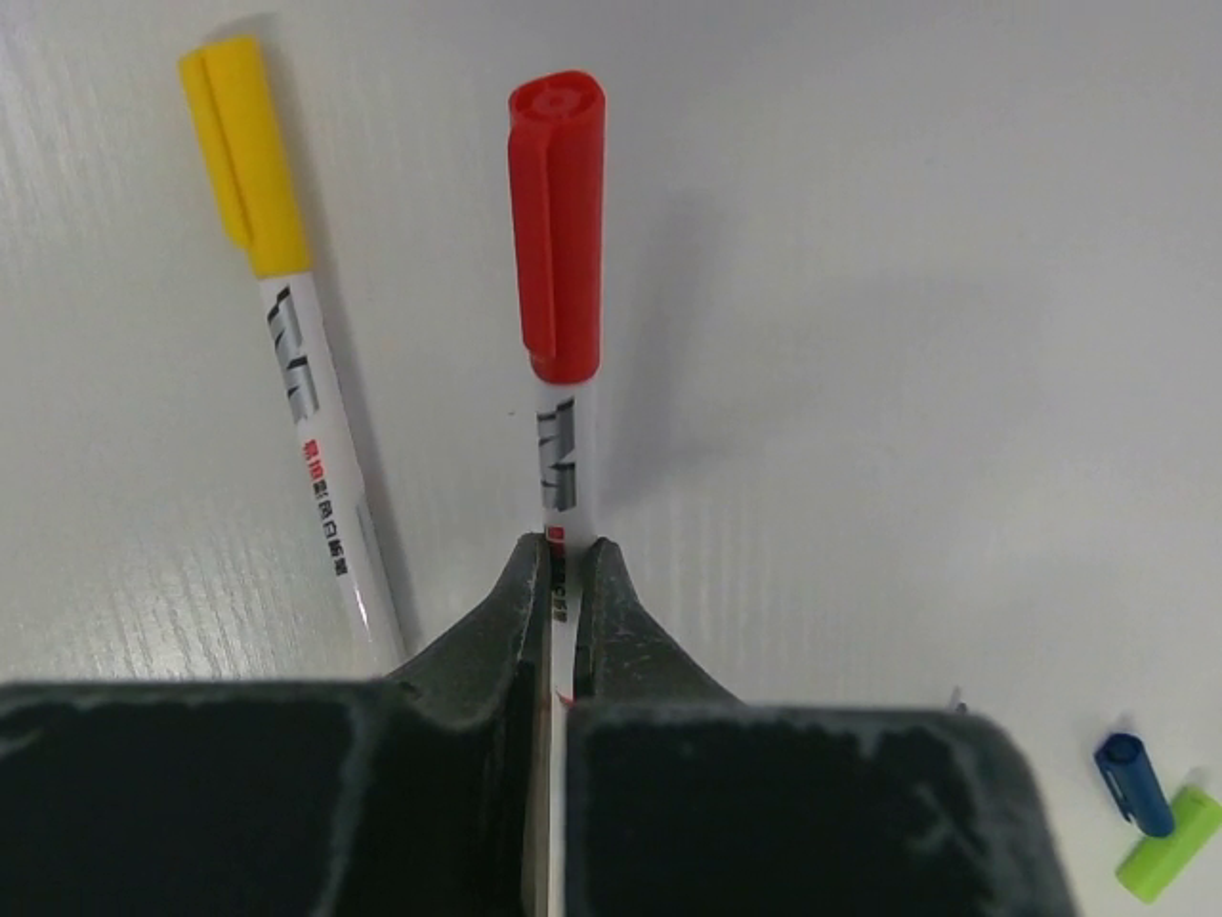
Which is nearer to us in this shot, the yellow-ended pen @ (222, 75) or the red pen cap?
I'd say the red pen cap.
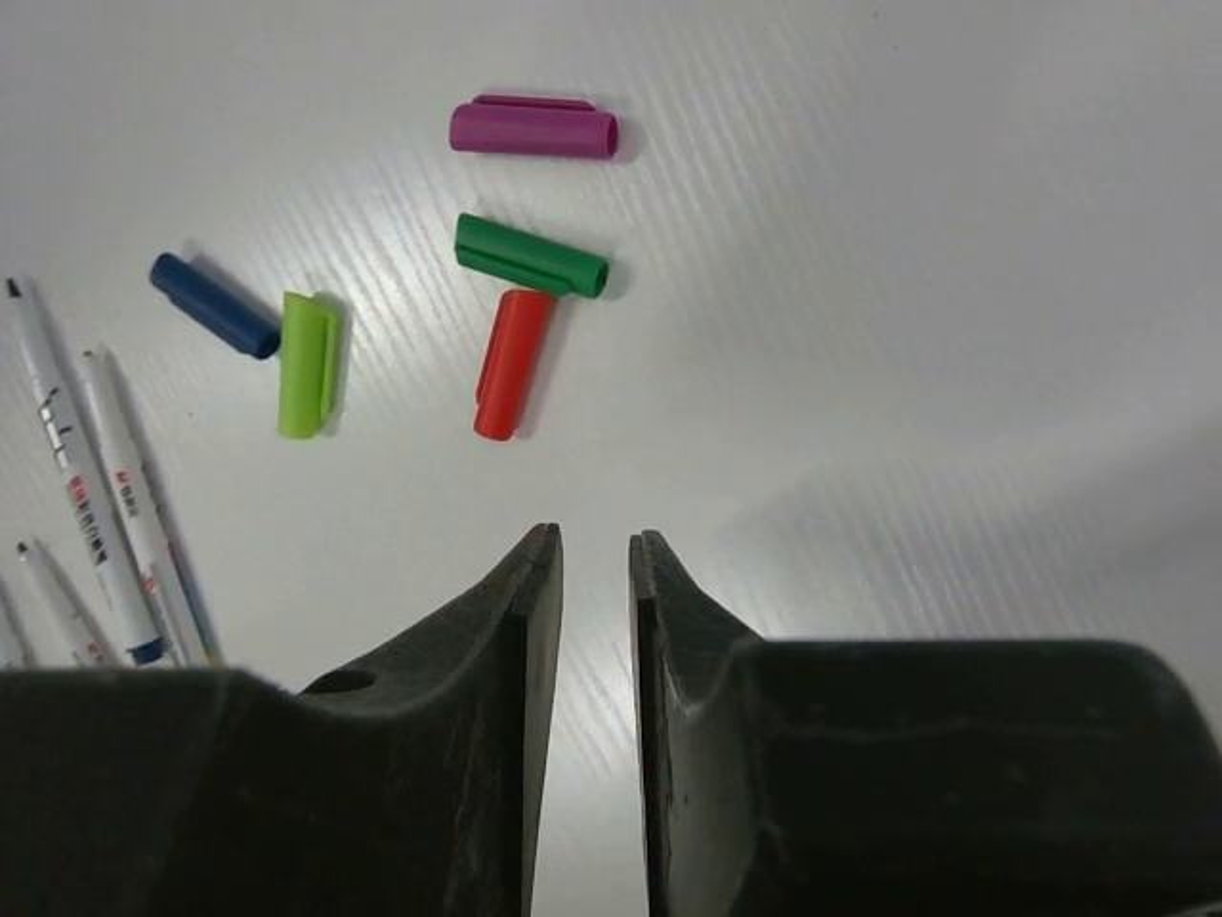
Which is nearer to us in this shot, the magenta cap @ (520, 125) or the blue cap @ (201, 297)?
I'd say the magenta cap.
